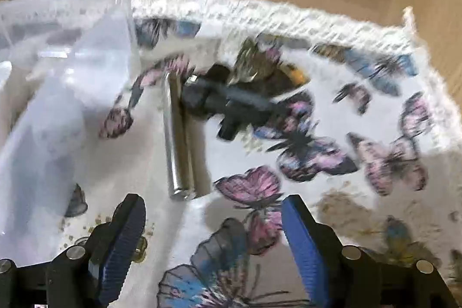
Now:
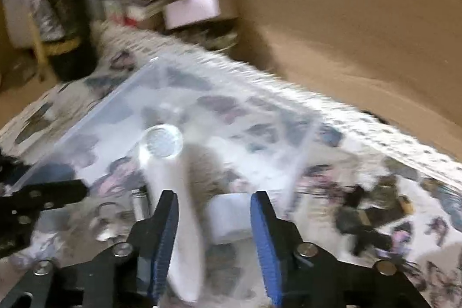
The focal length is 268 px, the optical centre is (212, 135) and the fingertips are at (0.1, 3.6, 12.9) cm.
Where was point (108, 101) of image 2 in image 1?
out of view
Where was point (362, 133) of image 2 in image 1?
[222, 16]
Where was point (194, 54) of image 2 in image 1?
out of view
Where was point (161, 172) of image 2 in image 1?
out of view
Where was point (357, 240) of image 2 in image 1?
[227, 123]
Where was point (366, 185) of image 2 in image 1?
[231, 62]
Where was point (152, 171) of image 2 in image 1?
out of view
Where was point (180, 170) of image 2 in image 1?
[5, 96]
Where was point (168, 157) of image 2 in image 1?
out of view
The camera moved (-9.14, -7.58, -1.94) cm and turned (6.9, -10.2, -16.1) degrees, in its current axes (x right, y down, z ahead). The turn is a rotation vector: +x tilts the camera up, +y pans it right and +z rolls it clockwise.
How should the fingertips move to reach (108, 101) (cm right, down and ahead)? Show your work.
Same point in image 1: out of view, so can't triangulate
Depth by eye ≈ 20.1 cm
Right of the camera ≈ -8.3 cm
Down from the camera ≈ -2.7 cm
From the fingertips = (right, down, depth) - fingertips = (-8.3, -2.7, 20.1) - (0.1, 3.6, 12.9) = (-8.4, -6.3, 7.2) cm
If I closed now, would that point be between the fingertips? no
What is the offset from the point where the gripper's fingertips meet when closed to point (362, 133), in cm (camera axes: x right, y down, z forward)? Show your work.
Same point in image 1: (222, 16)
Lens distortion: too large to triangulate
Depth by eye ≈ 28.2 cm
Right of the camera ≈ 17.7 cm
Down from the camera ≈ -0.2 cm
From the fingertips = (right, down, depth) - fingertips = (17.7, -0.2, 28.2) - (0.1, 3.6, 12.9) = (17.6, -3.8, 15.3) cm
If I closed now, would that point be between the fingertips? no
